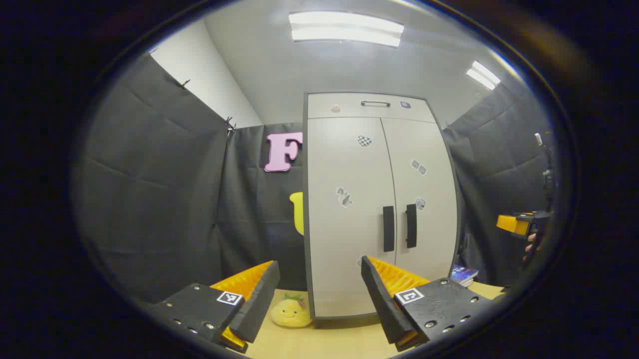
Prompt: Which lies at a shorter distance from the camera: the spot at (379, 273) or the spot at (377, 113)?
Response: the spot at (379, 273)

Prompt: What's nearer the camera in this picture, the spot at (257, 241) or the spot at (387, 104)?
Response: the spot at (387, 104)

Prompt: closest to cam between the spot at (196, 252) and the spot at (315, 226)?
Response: the spot at (315, 226)

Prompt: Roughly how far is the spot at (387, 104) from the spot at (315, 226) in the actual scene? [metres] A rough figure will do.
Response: 0.55 meters

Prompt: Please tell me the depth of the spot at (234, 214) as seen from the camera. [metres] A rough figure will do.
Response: 0.87 meters

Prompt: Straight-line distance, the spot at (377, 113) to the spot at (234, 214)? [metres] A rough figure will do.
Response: 0.96 meters

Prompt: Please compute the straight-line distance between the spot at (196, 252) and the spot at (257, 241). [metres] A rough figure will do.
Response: 0.39 meters

